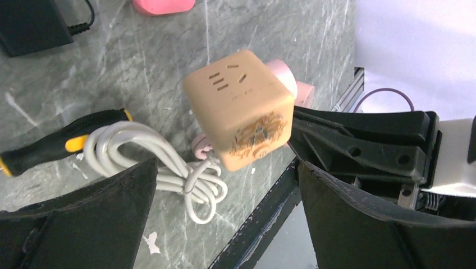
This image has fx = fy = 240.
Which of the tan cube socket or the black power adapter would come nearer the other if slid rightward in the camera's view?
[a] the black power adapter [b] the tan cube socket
[a] the black power adapter
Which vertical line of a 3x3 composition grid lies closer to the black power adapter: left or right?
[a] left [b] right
[a] left
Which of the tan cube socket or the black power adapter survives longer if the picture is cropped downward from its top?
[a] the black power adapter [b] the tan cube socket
[b] the tan cube socket
